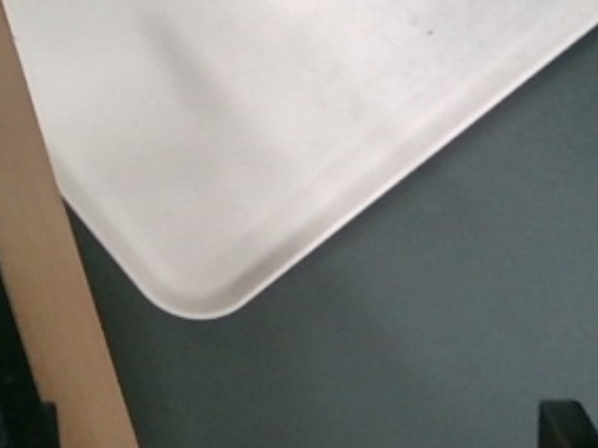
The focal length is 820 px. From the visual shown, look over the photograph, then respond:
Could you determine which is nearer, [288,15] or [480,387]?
[288,15]

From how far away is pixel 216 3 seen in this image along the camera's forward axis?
0.364m

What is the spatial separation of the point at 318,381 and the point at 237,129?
12.6 cm

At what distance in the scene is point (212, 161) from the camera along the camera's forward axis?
0.381 m

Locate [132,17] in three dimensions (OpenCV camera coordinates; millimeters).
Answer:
(-77, -95, 371)

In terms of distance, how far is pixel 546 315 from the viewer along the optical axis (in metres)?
0.374

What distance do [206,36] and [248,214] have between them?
0.084 meters

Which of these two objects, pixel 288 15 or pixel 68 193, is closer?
pixel 288 15

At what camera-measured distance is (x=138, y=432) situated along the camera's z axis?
421 mm

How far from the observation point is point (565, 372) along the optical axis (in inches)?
14.93

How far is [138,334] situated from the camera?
1.340ft

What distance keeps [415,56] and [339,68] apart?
0.035 meters

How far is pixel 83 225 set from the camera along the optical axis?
1.312 ft

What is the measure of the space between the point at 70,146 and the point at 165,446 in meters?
0.156

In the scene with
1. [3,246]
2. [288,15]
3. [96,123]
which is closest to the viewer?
[3,246]

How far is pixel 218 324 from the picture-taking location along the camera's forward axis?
401 mm

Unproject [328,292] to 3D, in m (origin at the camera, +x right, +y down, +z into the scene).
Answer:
(0.014, 0.031, 0.388)

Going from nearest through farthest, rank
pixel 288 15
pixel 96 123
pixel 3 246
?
pixel 3 246 → pixel 288 15 → pixel 96 123

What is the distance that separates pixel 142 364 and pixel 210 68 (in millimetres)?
149

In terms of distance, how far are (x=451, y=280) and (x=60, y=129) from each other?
0.196 m

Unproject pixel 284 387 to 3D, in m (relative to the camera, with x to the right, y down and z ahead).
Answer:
(-0.007, 0.078, 0.403)

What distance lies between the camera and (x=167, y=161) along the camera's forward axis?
1.260ft

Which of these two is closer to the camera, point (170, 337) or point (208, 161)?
point (208, 161)
